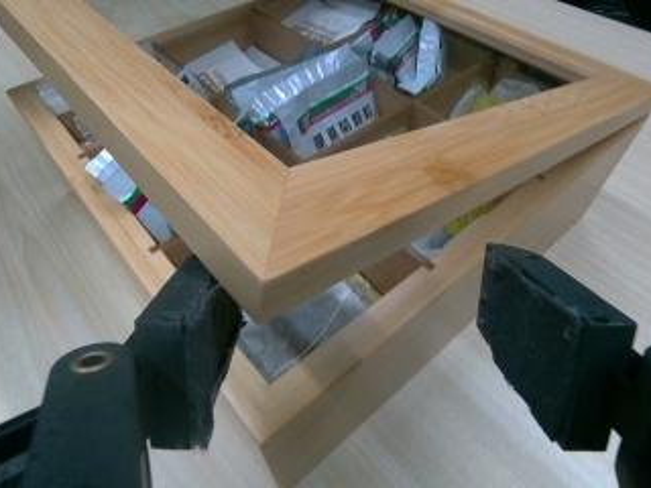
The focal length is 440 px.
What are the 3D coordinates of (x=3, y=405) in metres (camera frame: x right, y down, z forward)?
(-0.147, 0.074, 0.198)

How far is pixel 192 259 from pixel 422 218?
4.9 centimetres

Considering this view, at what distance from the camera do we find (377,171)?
100mm

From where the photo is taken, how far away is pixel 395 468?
0.181 metres

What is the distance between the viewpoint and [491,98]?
0.241 meters

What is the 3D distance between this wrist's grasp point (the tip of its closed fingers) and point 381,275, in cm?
6.8

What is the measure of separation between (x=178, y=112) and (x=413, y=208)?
0.060 metres

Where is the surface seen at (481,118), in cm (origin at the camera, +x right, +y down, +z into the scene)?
(5.3, -4.3, 15.1)

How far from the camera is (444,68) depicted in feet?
0.788

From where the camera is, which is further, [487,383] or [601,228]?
[601,228]

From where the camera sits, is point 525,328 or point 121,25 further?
point 121,25

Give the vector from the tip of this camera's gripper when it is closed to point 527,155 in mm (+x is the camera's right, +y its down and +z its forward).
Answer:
(53, -33, 20)

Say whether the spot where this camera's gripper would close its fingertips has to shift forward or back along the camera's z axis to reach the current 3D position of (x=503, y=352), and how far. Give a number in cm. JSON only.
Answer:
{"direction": "back", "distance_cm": 2.3}

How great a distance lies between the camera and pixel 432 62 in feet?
0.767

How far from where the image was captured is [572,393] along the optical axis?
0.231 ft

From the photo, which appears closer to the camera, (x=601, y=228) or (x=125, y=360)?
(x=125, y=360)

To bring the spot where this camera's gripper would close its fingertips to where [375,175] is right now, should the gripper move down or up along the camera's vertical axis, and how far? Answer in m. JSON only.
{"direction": "up", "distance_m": 0.021}

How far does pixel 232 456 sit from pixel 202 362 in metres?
0.132

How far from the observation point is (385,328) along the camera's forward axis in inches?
5.48

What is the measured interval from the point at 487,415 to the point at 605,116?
5.26 inches

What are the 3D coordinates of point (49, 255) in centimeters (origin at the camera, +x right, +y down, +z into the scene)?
(-15.9, 0.6, 25.2)

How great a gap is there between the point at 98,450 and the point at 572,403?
6.9 cm

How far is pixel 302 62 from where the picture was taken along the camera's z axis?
0.228 m

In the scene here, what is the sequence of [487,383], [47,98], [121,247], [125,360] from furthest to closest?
[47,98] > [487,383] > [121,247] > [125,360]

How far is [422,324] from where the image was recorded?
0.156m

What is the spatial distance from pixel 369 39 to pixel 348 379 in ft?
0.672

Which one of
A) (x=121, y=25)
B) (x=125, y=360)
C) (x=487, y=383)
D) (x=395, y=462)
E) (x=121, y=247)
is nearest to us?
(x=125, y=360)
